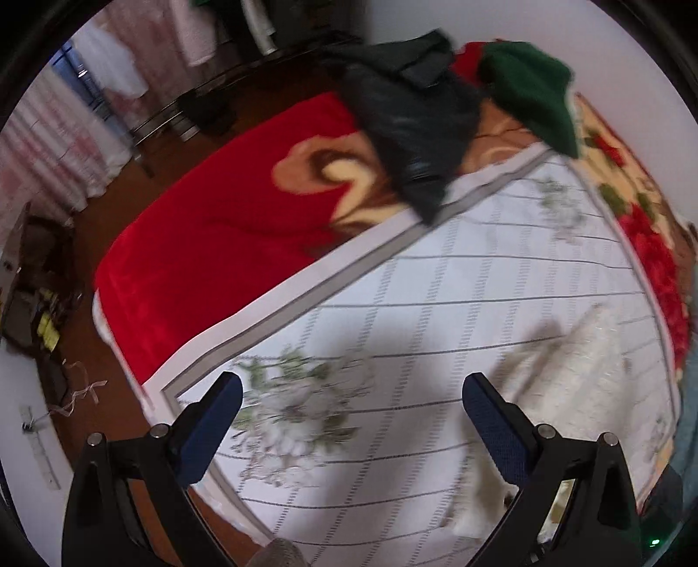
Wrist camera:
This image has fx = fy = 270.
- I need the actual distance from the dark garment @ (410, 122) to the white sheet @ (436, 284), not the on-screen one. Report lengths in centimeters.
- 21.1 cm
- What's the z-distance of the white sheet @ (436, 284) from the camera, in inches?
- 11.5 in
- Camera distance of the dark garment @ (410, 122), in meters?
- 0.284 m
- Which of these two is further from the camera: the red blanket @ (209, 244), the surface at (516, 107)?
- the surface at (516, 107)
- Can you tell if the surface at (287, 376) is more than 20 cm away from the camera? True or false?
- true
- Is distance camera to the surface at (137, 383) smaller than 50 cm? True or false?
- true
